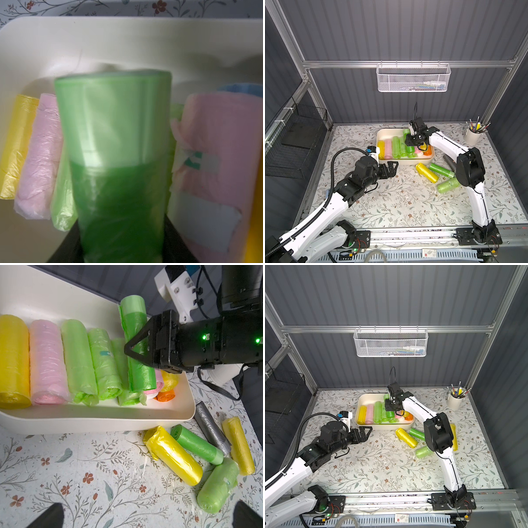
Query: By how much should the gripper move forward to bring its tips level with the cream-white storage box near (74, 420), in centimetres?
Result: 13.7
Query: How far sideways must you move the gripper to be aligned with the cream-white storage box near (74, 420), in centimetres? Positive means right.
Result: -9.6
